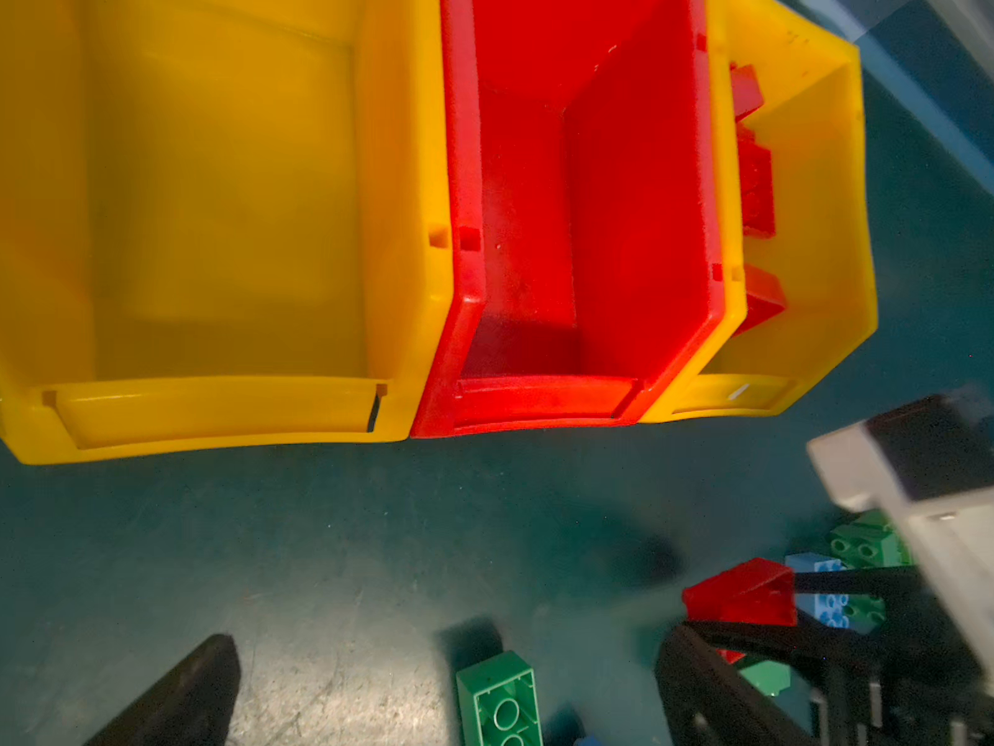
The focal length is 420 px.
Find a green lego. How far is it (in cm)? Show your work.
Location: (496, 685)
Opposite edges: (459, 707), (536, 696)
Size in the image = √((536 - 459)² + (707 - 696)²) = 78 px
True size ≈ 3.8 cm
Depth = focal length × true size / size in the image = 420 × 3.8 / 78 = 20.5 cm
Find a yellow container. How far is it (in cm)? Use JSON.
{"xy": [156, 184], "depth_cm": 16.2}
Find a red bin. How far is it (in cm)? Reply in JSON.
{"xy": [586, 242], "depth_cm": 22.2}
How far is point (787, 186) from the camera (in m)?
0.24
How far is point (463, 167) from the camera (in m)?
0.12
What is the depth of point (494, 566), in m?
0.21
